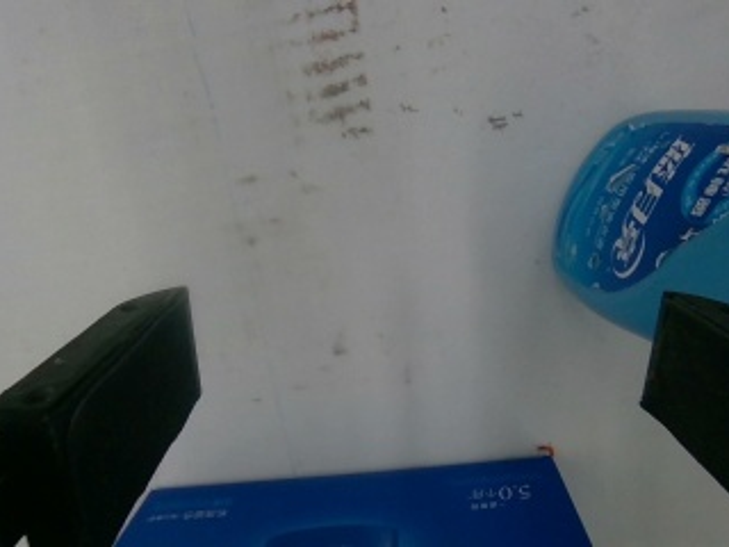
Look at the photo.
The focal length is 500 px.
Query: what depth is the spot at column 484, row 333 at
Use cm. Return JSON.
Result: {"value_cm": 26.8}
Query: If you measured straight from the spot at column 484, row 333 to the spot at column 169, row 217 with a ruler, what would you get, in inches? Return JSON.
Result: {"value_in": 7.0}
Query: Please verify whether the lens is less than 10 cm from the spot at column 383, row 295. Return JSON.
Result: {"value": false}
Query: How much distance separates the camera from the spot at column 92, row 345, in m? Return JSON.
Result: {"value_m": 0.074}
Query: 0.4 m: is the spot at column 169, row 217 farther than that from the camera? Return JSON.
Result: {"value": false}
